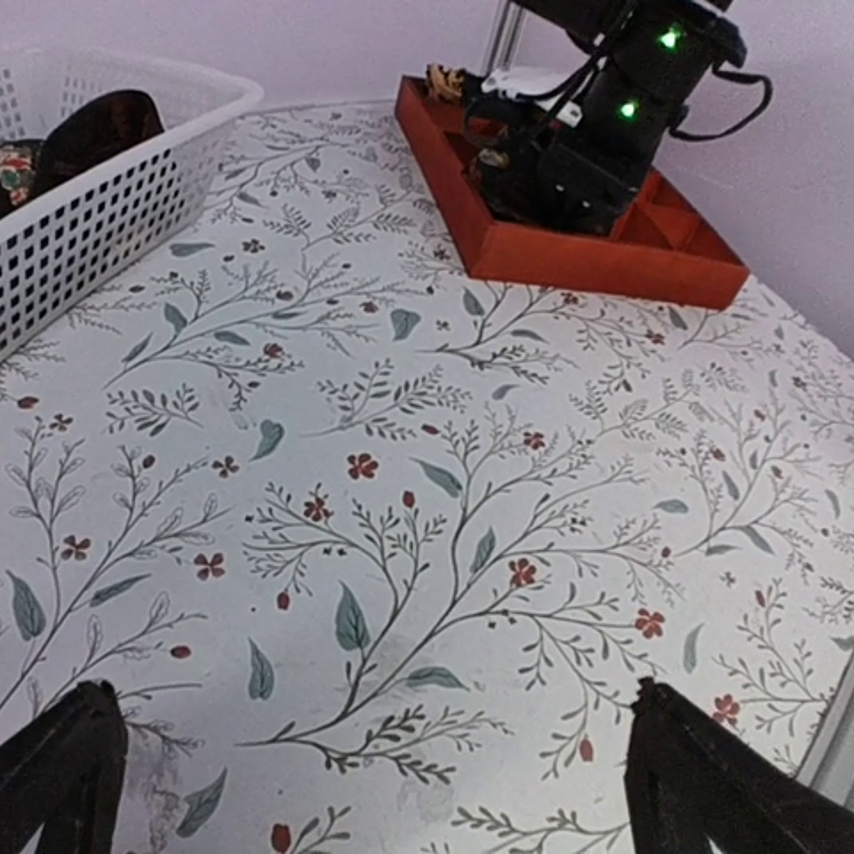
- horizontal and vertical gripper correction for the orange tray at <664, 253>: Right 0.231 m and up 0.020 m
